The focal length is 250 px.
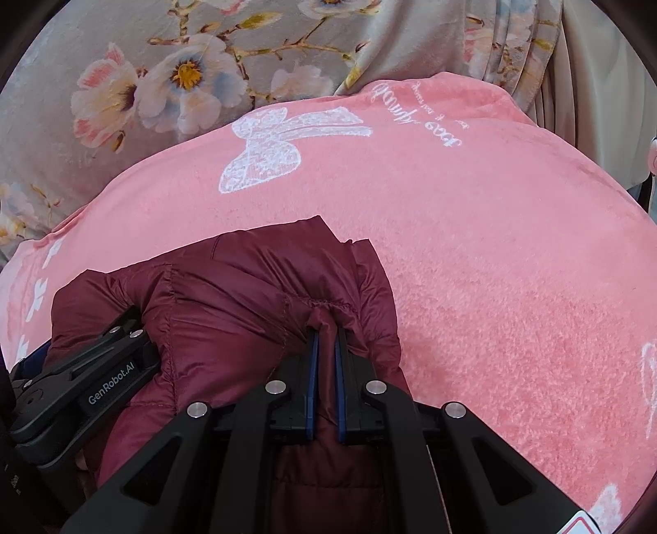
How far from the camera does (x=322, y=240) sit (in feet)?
0.443

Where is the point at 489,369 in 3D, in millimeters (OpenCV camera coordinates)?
(79, 46, 102)

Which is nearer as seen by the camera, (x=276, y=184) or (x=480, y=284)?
(x=480, y=284)

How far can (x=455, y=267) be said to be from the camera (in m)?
0.149

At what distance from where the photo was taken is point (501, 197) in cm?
18.7

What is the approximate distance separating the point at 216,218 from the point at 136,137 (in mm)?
375

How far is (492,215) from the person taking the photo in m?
0.174

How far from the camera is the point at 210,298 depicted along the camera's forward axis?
0.115 metres

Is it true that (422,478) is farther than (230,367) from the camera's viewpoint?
No

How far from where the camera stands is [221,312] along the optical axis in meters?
0.114

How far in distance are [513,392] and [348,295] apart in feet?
0.322

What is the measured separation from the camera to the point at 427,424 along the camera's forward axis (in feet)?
0.213

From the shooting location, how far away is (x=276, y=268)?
0.124m

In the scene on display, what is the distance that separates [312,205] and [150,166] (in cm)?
38.7

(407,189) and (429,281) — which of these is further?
(407,189)

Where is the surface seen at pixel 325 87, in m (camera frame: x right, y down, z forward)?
(-0.011, -0.384, 0.416)

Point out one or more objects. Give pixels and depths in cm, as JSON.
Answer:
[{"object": "pink blanket", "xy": [493, 255], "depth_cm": 14.9}, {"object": "maroon puffer jacket", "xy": [254, 313], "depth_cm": 11.6}]

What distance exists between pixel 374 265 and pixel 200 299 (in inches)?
3.60
